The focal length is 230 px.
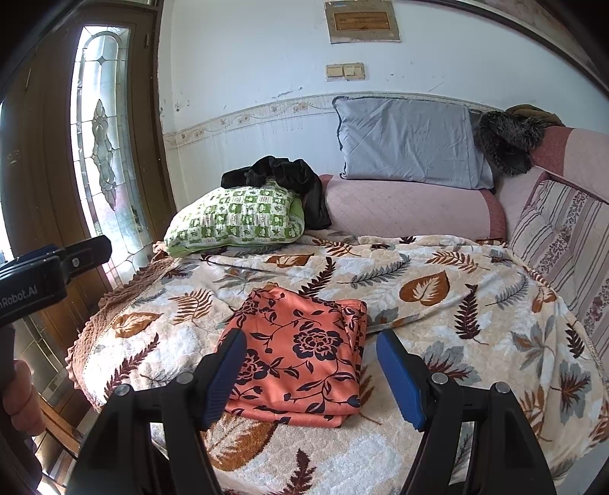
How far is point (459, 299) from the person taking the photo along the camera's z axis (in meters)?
0.472

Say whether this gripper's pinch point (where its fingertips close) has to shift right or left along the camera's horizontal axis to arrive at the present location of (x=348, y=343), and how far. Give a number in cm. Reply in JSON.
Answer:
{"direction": "right", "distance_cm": 6.1}

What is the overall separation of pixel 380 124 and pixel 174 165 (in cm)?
116.0

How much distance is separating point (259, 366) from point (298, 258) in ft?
1.389

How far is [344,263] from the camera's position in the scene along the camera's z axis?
669 millimetres

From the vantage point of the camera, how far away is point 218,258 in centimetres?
73.5

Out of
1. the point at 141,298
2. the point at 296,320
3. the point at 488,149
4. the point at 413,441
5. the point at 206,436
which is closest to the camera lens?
the point at 413,441

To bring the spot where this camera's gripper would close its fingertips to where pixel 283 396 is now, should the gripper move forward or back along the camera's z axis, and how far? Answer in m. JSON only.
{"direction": "forward", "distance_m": 0.145}

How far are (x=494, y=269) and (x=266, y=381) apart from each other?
68.2 cm

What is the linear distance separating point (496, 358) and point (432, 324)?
0.163 metres

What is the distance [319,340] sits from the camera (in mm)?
361

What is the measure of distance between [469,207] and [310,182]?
604 mm

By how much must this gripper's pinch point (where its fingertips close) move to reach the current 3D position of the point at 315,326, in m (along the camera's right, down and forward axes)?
(0.010, 0.063, 0.266)

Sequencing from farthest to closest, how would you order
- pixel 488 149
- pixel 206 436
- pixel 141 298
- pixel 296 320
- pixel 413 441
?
1. pixel 488 149
2. pixel 141 298
3. pixel 296 320
4. pixel 206 436
5. pixel 413 441

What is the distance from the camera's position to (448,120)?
67.7cm

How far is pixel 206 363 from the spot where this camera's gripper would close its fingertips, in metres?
0.061

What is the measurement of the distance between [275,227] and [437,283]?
1.660ft

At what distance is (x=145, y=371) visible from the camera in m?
0.349

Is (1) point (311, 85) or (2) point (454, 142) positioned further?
(1) point (311, 85)

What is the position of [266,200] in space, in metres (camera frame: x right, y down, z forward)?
(-0.142, -0.224, 0.748)

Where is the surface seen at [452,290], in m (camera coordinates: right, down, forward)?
(0.368, 0.057, 0.519)

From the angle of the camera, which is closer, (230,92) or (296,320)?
(296,320)

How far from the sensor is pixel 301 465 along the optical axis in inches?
8.98

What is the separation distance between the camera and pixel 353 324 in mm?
397

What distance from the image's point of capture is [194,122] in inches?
40.53

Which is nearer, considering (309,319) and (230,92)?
(309,319)

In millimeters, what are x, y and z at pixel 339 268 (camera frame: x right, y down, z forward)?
(85, 1, 652)
